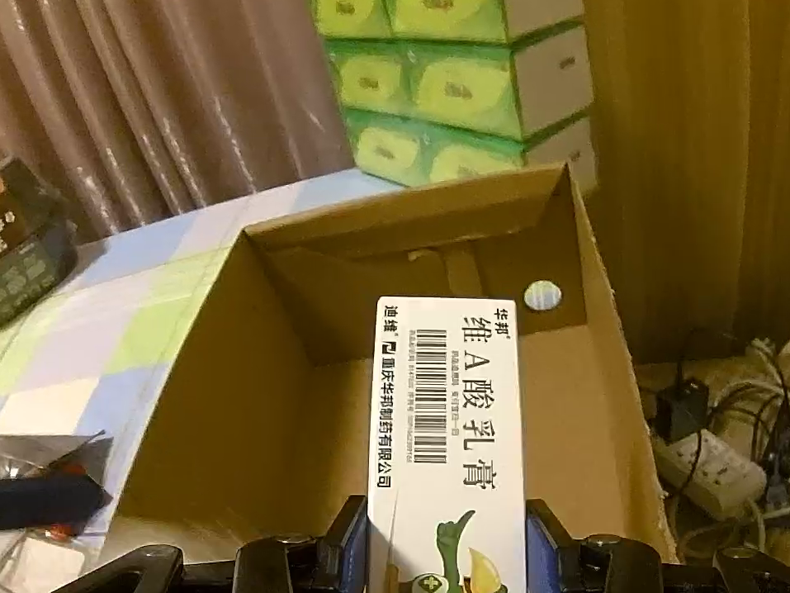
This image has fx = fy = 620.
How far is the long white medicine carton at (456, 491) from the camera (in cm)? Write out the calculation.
Real span ~ 3.5 cm
Edges: (368, 491), (524, 491)
Span in pixels = 524 - 368 = 156 px
Depth = focal length * real span / span in pixels = 620 * 3.5 / 156 = 13.9 cm
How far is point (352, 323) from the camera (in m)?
0.425
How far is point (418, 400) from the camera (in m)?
0.144
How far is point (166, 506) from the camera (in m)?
0.262
